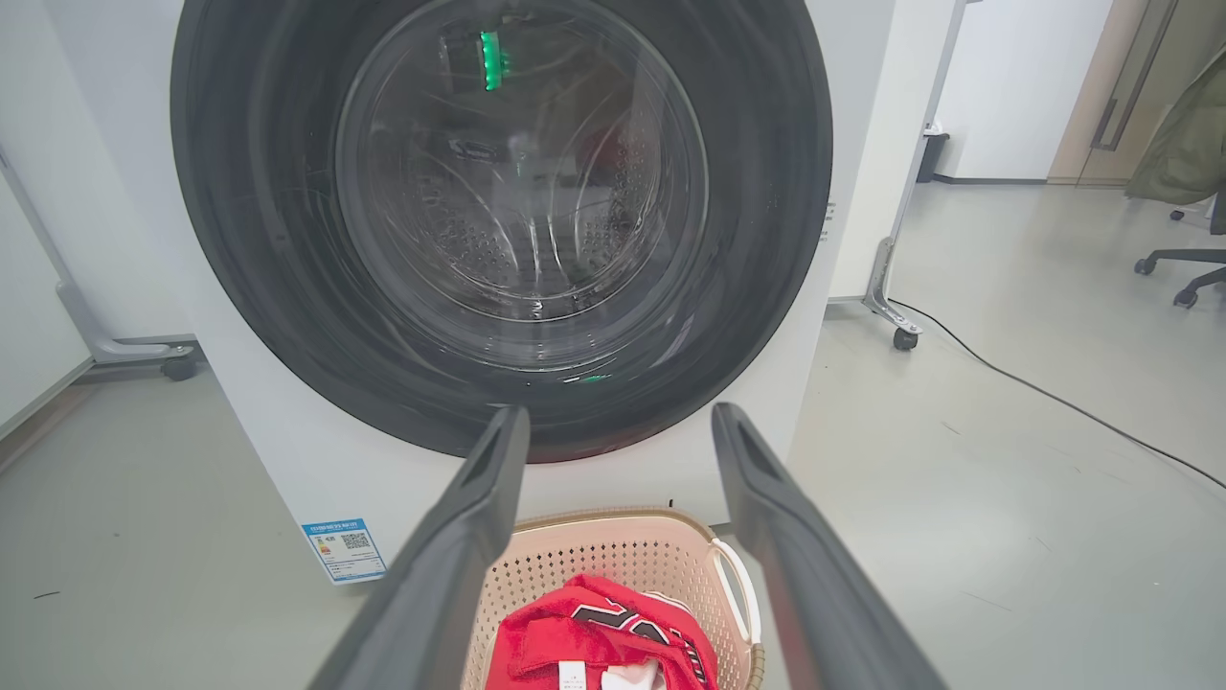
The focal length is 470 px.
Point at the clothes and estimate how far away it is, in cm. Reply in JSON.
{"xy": [575, 632], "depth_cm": 43.5}
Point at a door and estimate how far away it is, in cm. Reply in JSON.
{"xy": [765, 241], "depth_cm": 39.2}
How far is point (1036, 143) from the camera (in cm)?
281.1
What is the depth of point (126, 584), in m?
0.55
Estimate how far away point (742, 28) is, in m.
0.32
